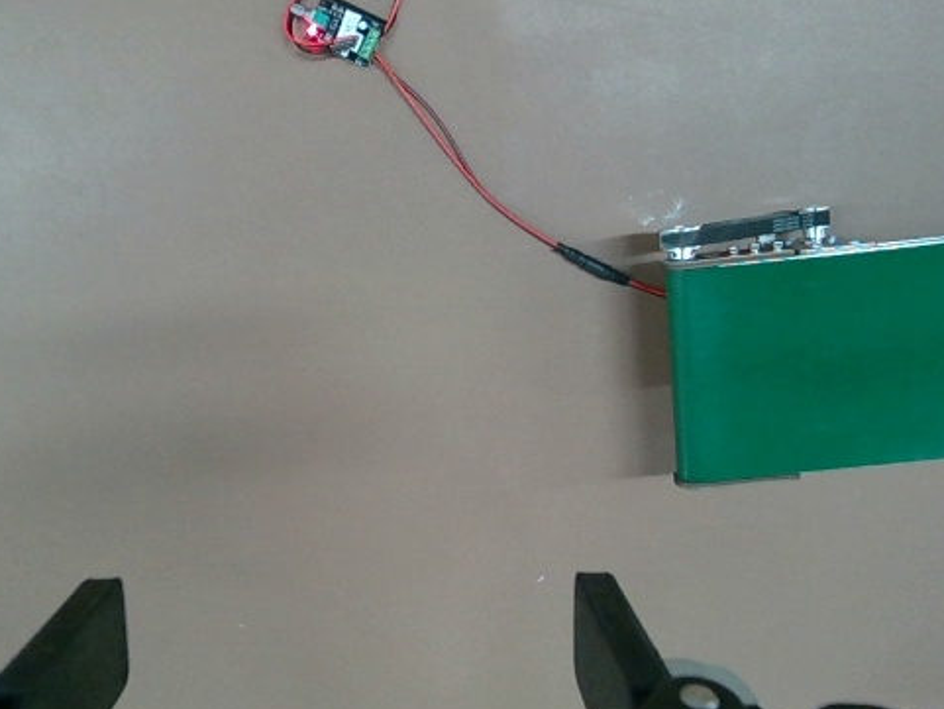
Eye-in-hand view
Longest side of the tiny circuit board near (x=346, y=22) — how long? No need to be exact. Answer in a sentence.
End to end, the tiny circuit board near (x=346, y=22) spans about 2 in.
